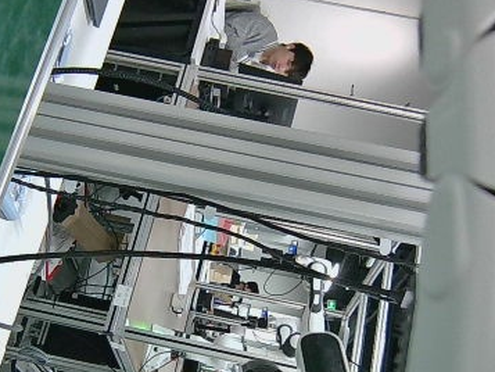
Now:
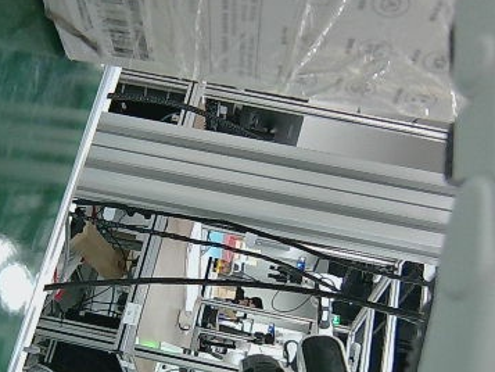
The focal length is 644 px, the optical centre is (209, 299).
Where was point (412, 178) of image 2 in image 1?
[372, 153]
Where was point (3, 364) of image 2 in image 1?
out of view
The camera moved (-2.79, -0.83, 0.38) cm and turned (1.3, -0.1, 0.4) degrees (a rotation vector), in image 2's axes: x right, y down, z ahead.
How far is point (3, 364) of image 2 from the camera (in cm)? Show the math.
Match in image 1: out of view, so can't triangulate
Depth ≈ 25.5 cm
